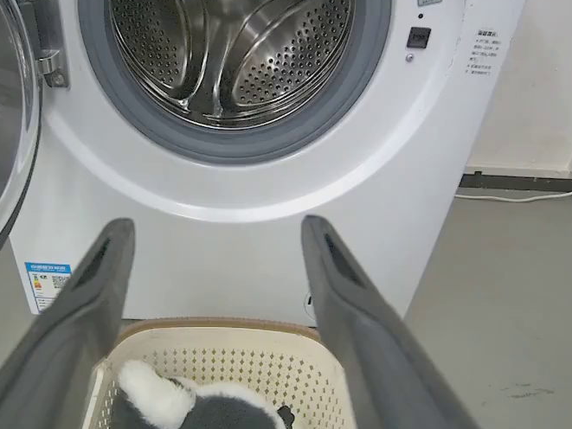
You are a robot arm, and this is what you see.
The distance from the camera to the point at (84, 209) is 0.542 m.
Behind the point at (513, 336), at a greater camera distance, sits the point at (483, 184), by 0.441 m.
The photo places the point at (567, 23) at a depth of 1.023 m.
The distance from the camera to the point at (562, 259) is 1.014 m.
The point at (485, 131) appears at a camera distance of 1.150 m.
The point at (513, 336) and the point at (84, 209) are 0.752 m apart.
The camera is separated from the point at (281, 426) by 0.467 m.
